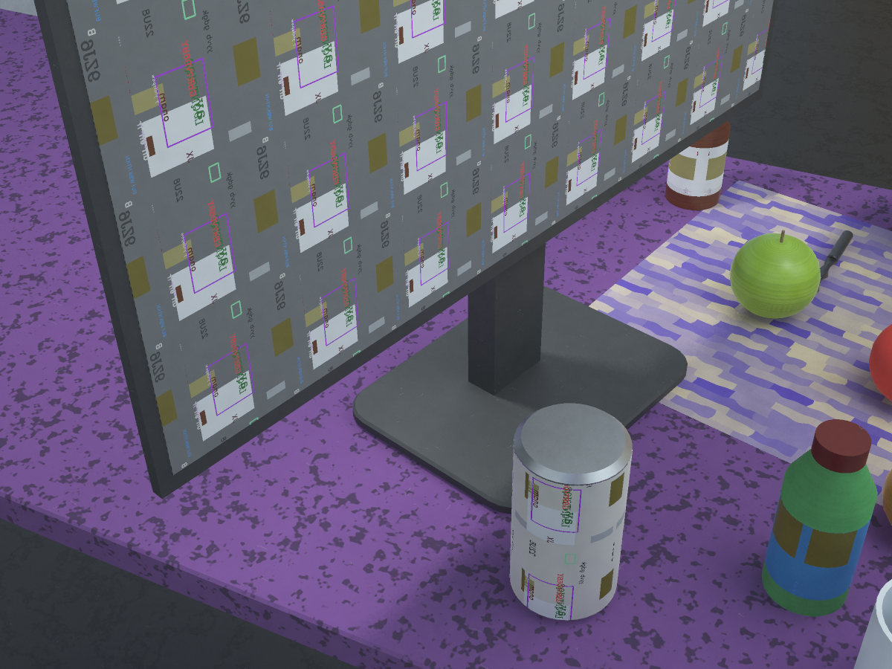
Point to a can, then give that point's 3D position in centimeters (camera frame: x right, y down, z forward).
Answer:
(568, 510), at (6.7, 9.6, 61.8)

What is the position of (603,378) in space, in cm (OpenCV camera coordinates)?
(11.7, 3.3, 84.4)

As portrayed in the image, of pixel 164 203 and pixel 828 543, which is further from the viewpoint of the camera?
pixel 828 543

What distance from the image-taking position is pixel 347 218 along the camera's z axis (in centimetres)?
61.1

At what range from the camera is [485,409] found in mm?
818

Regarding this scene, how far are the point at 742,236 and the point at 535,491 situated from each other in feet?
1.587

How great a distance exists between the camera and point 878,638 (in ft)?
1.915

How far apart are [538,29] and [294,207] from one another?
0.201 meters

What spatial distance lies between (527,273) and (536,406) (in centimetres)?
9.8

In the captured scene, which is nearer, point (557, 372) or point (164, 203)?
point (164, 203)

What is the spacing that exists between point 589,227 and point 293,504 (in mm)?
416

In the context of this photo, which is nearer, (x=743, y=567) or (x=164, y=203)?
(x=164, y=203)

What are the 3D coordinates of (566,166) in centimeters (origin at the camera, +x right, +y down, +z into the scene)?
(8.1, -11.2, 76.0)

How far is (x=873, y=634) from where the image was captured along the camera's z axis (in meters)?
0.590

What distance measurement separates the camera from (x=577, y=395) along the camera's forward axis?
830 mm

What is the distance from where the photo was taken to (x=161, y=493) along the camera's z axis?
0.588m

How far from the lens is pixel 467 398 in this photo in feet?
2.718

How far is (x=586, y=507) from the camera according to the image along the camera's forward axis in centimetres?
61.7
